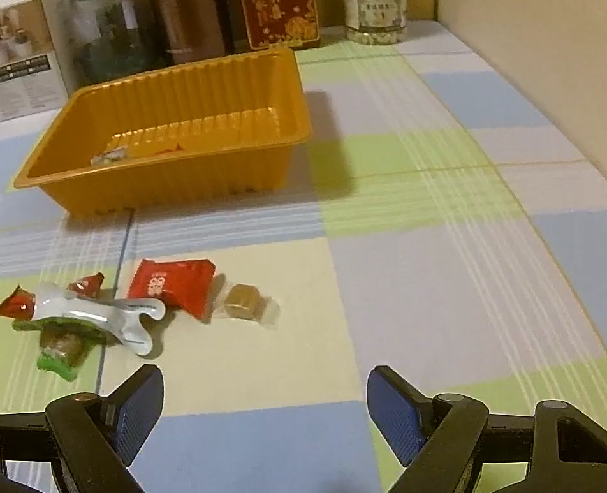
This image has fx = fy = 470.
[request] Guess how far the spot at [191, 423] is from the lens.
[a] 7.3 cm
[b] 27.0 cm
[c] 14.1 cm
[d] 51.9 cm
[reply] [b] 27.0 cm
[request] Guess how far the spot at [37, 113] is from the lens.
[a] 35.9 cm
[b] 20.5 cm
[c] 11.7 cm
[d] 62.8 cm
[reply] [d] 62.8 cm
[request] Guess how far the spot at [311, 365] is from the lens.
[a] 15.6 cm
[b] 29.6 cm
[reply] [b] 29.6 cm
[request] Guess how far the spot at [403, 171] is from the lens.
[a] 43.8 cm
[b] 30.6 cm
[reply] [a] 43.8 cm
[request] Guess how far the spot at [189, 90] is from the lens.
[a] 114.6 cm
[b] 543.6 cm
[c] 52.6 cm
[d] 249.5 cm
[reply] [c] 52.6 cm
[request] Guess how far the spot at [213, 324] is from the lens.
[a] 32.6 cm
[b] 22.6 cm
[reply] [a] 32.6 cm
